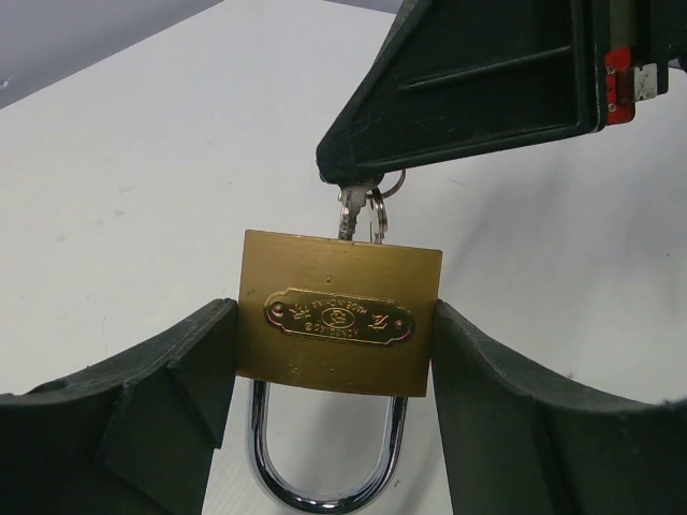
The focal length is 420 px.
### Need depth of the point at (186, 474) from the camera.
9.7 centimetres

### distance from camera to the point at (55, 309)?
28.8 centimetres

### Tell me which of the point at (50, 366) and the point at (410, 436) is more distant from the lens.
The point at (50, 366)

